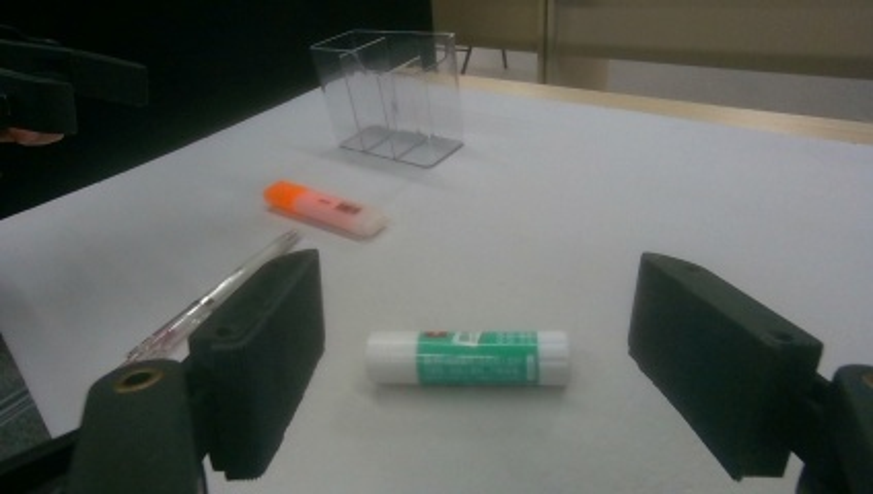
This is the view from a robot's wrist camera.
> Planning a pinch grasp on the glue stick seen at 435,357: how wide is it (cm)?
2.4 cm
